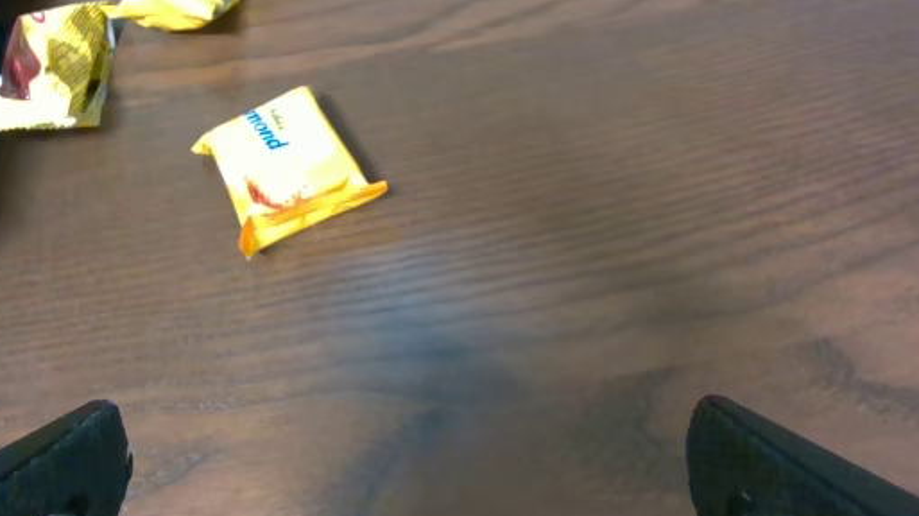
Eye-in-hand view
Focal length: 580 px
How far to the side of the end effector does the yellow Le-mond packet at (289, 171) lie in centimetres? Digits only. Positive means right.
Answer: -4.4
how much further does the gripper need to advance to be level with the yellow Le-mond packet at (289, 171)
[centimetres] Digits only.
Answer: 14.6
